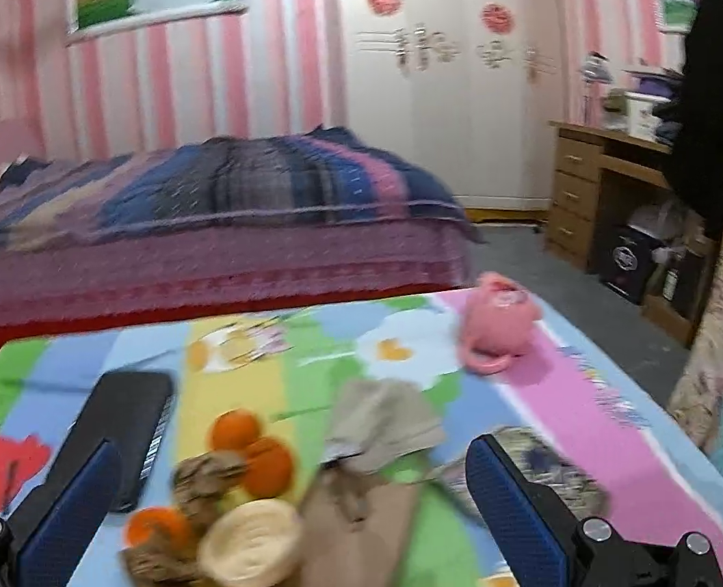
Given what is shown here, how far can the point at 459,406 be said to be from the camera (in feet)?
1.15

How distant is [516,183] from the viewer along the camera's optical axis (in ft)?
8.79

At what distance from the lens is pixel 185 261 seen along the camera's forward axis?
3.427 feet

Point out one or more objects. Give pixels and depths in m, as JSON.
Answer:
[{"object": "bed", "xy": [182, 231], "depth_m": 1.014}, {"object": "round cream lid", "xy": [250, 545], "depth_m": 0.199}, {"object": "brown paper bag", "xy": [353, 559], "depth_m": 0.216}, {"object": "pink pig toy", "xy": [496, 320], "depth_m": 0.389}, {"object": "grey patterned packet", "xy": [574, 486], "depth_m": 0.242}]

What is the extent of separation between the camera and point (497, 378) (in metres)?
0.39

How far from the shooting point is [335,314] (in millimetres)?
473

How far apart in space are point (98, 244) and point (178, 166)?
614 mm

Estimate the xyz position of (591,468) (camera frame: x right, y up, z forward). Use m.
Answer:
(0.188, -0.131, 0.279)

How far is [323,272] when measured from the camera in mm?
1138

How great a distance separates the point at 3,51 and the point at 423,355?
11.219ft

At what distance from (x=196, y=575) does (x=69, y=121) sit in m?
3.28

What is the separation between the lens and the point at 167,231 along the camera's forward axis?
39.60 inches

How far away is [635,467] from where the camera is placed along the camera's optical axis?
27.4 cm

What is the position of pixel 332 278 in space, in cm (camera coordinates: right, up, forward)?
(-7.8, 4.1, 115.0)

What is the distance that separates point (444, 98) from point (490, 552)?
8.419ft

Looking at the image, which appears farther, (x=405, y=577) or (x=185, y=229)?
(x=185, y=229)

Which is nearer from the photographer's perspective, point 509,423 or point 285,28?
point 509,423

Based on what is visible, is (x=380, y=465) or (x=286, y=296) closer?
(x=380, y=465)
